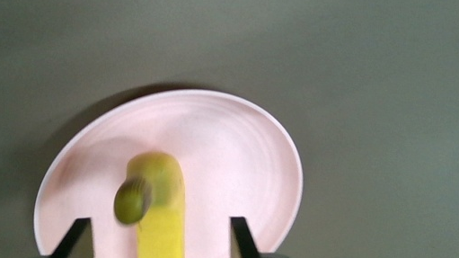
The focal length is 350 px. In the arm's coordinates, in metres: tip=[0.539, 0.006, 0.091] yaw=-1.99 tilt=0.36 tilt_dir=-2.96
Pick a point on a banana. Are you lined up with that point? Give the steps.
Banana: at (150, 199)
Where the gripper would land: (149, 182)
Offset right in the image ≈ -0.002 m
Offset up in the image ≈ 0.008 m, ignoring height (the point only appears below the landing spot because of the viewpoint)
Image right, in the arm's axes = (cos(yaw), sin(yaw)) = (cos(-1.99), sin(-1.99)) = (-0.407, -0.913)
Image up, in the arm's axes = (-sin(yaw), cos(yaw)) = (0.913, -0.407)
Move = offset right × image right + offset up × image up = -0.002 × (-0.407, -0.913) + 0.008 × (0.913, -0.407) = (0.008, -0.001) m
Goal = tip + move = (0.539, 0.006) + (0.008, -0.001) = (0.547, 0.005) m
Distance to move = √(0.008² + (-0.001)²) = 0.008 m
Lined up (within 0.02 m)? 0.008 < 0.02, so yes
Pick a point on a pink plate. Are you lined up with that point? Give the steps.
Pink plate: at (236, 154)
Where the gripper would land: (149, 182)
Offset right in the image ≈ 0.069 m
Offset up in the image ≈ -0.015 m, ignoring height (the point only appears above the landing spot because of the viewpoint)
Image right, in the arm's axes = (cos(yaw), sin(yaw)) = (cos(-1.99), sin(-1.99)) = (-0.407, -0.913)
Image up, in the arm's axes = (-sin(yaw), cos(yaw)) = (0.913, -0.407)
Move = offset right × image right + offset up × image up = 0.069 × (-0.407, -0.913) + (-0.015) × (0.913, -0.407) = (-0.042, -0.057) m
Goal = tip + move = (0.539, 0.006) + (-0.042, -0.057) = (0.497, -0.051) m
Distance to move = √((-0.042)² + (-0.057)²) = 0.071 m
Lined up (within 0.02 m)? 0.071 ≥ 0.02, so no
